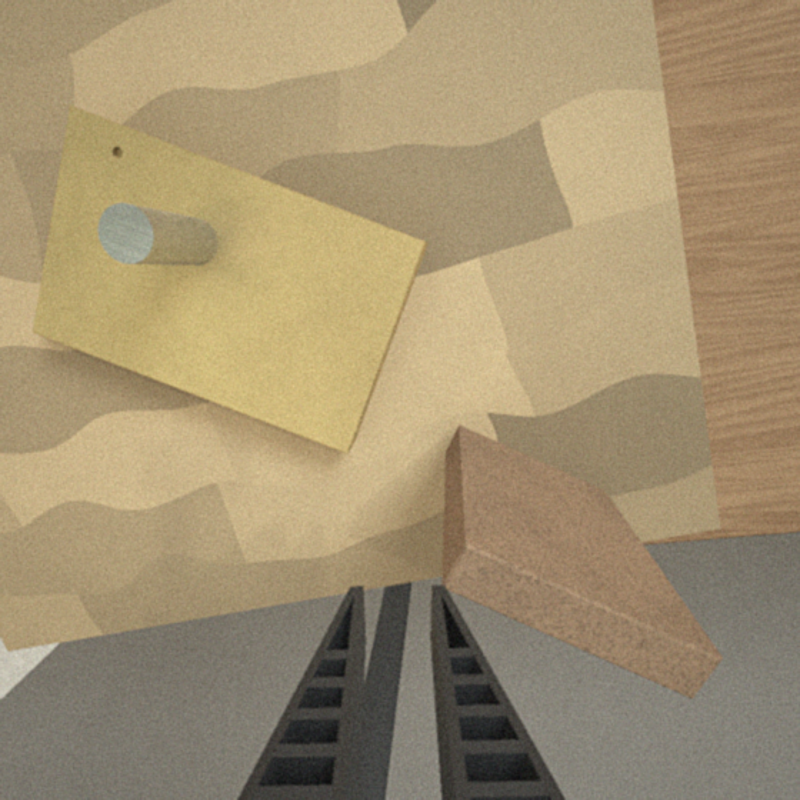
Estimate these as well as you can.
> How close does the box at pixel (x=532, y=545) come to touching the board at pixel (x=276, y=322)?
4 centimetres
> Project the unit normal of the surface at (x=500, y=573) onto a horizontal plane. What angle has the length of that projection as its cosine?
90 deg
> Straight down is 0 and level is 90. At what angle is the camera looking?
15 deg
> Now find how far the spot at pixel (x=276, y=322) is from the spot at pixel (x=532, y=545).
15 centimetres
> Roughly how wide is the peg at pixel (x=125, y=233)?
2 centimetres
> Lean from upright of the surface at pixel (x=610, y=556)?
0 deg
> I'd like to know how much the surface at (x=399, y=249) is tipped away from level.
0 deg
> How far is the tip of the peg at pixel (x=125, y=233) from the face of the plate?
5 centimetres
